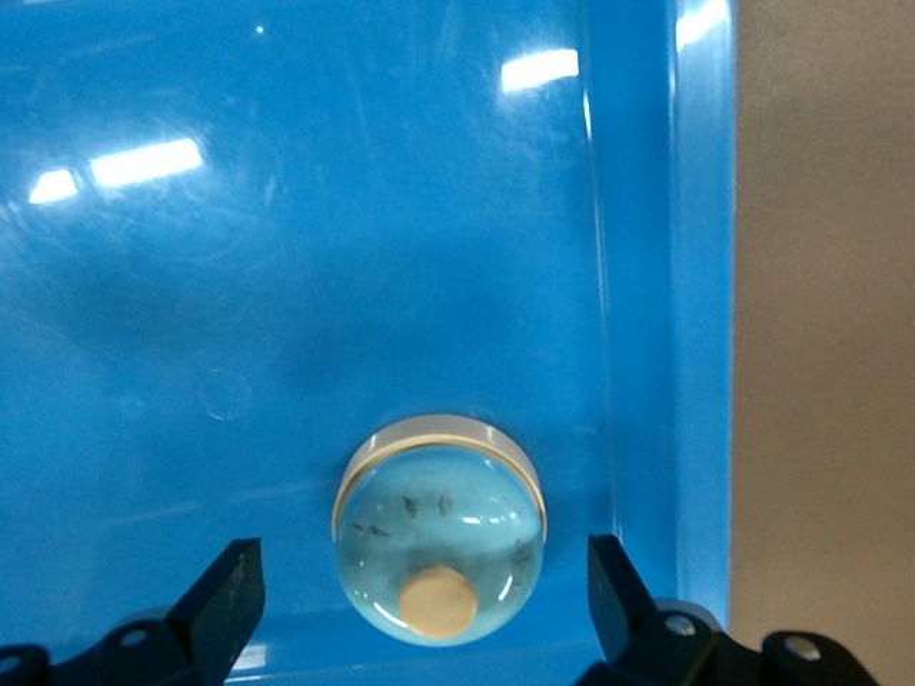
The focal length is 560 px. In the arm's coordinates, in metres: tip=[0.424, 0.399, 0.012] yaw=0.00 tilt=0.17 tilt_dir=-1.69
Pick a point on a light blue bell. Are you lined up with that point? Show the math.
Light blue bell: at (441, 530)
Going straight down, the gripper lands at: (424, 546)
Error right in the picture ~ 0.006 m
Error up in the picture ~ 0.020 m
Picture right, in the arm's axes = (cos(yaw), sin(yaw)) = (cos(0.00), sin(0.00)) = (1.000, 0.000)
Picture up, in the arm's axes = (-sin(yaw), cos(yaw)) = (0.000, 1.000)
Move = error right * picture right + error up * picture up = 0.006 * (1.000, 0.000) + 0.020 * (0.000, 1.000) = (0.006, 0.020) m
New position = tip + move = (0.424, 0.399) + (0.006, 0.020) = (0.430, 0.419) m
Length of the move = sqrt(0.006**2 + 0.020**2) = 0.021 m
Lined up (within 0.02 m)? 0.021 >= 0.02, so no
